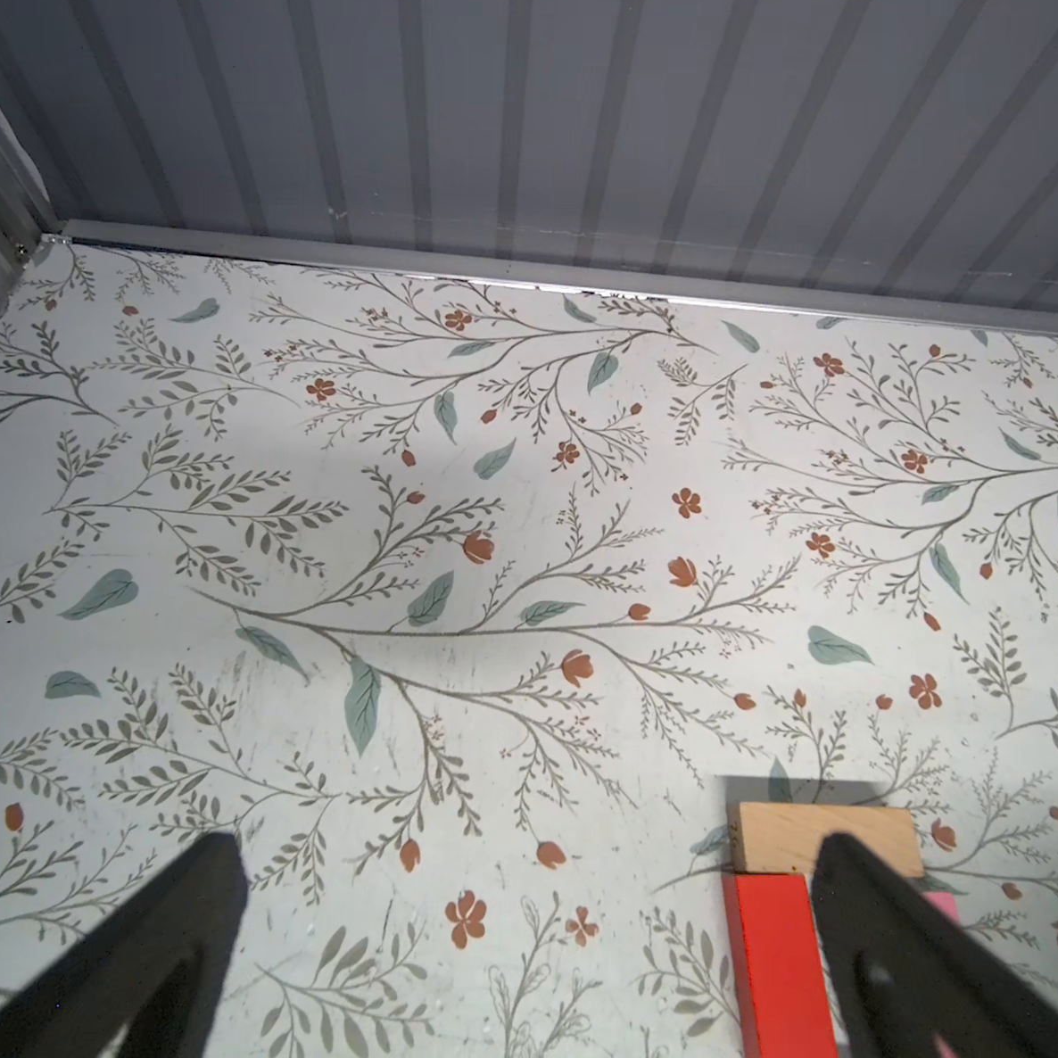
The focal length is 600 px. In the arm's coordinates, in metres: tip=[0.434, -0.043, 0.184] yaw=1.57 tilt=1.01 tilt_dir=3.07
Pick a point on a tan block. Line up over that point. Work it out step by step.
Tan block: pixel (781, 837)
Where the gripper would land: (480, 884)
Gap right in the picture ≈ 0.122 m
Gap up in the picture ≈ 0.014 m
Picture right, in the arm's axes = (cos(yaw), sin(yaw)) = (cos(1.57), sin(1.57)) = (0.001, 1.000)
Picture up, in the arm's axes = (-sin(yaw), cos(yaw)) = (-1.000, 0.001)
Move = gap right × picture right + gap up × picture up = 0.122 × (0.001, 1.000) + 0.014 × (-1.000, 0.001) = (-0.014, 0.122) m
Target = tip + move = (0.434, -0.043) + (-0.014, 0.122) = (0.420, 0.079) m
Distance to move = √((-0.014)² + 0.122²) = 0.123 m
Lined up before moving (within 0.02 m)? 0.123 ≥ 0.02, so no
